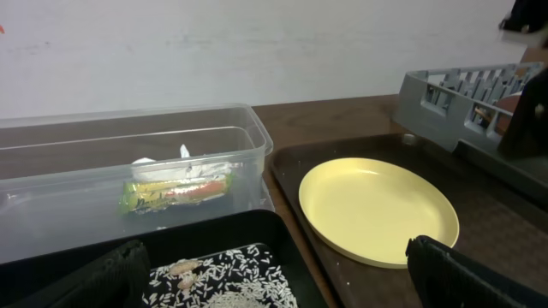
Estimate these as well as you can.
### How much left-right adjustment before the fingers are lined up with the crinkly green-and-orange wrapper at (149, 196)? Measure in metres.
0.118 to the left

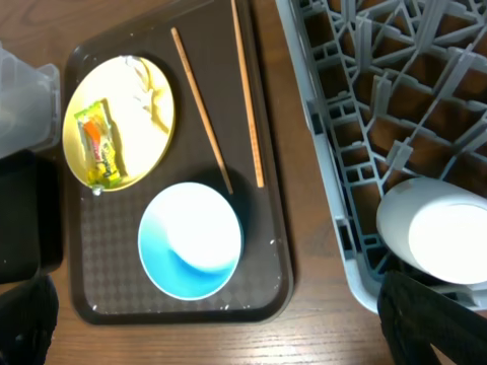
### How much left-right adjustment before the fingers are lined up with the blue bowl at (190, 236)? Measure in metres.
0.026 to the left

